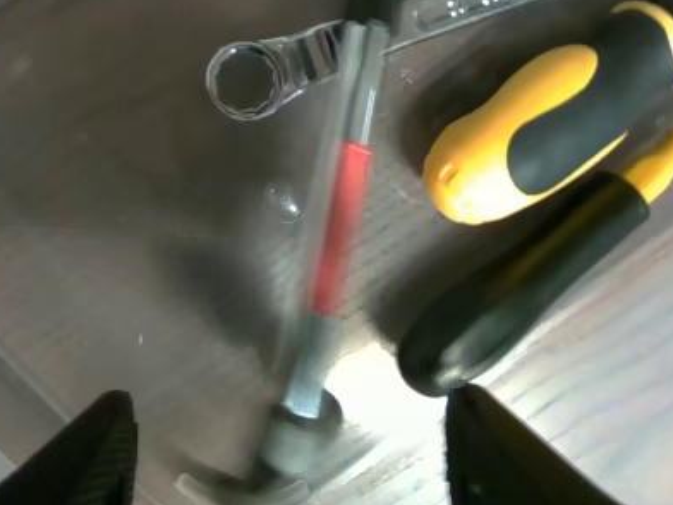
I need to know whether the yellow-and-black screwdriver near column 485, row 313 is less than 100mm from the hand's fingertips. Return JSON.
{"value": true}
